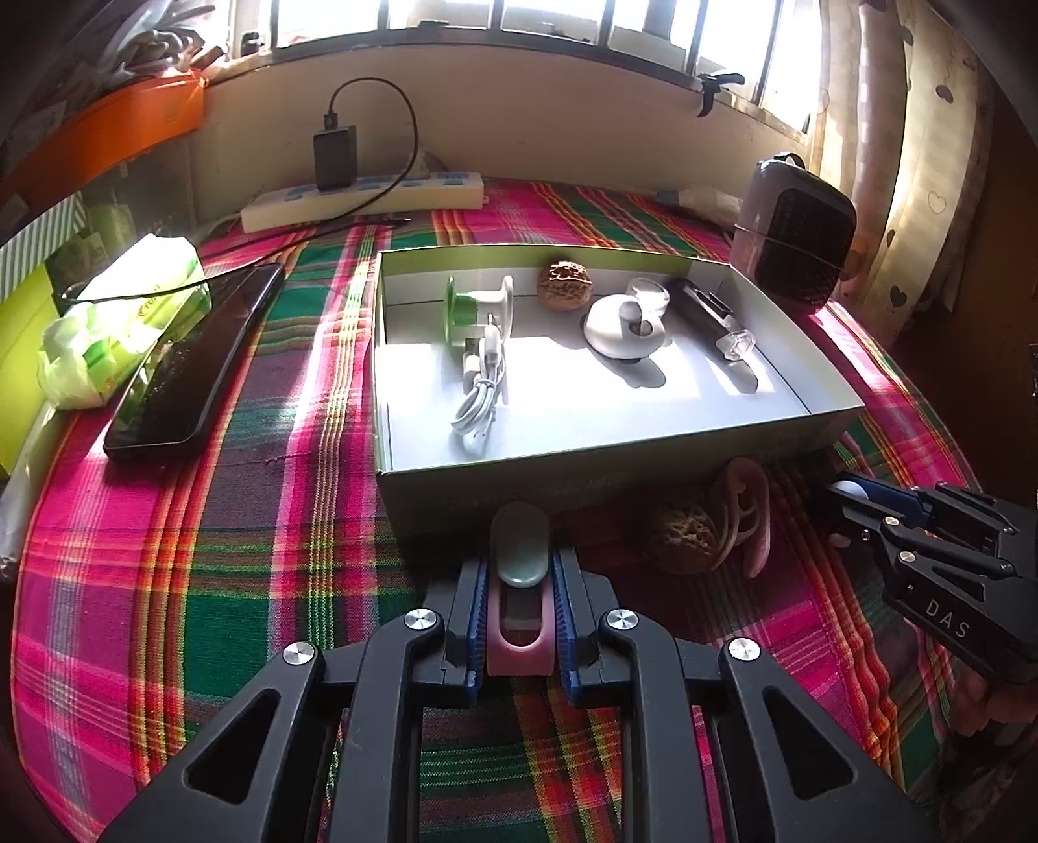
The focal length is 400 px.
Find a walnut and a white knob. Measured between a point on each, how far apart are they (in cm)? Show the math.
Walnut: pixel (565, 286), depth ≈ 20.5 cm
White knob: pixel (623, 325), depth ≈ 19.3 cm
Gap in the image plane ≈ 3.8 cm
Depth gap = 20.5 − 19.3 = 1.2 cm
Distance = √(gap in the image plane² + depth gap²) = √(3.8² + 1.2²) = 4.0 cm
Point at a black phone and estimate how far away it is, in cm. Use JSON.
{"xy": [195, 364], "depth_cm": 15.5}
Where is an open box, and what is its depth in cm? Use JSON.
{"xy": [649, 454], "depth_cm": 12.4}
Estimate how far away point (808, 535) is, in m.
0.144
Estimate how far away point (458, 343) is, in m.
0.186
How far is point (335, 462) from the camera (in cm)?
14.3
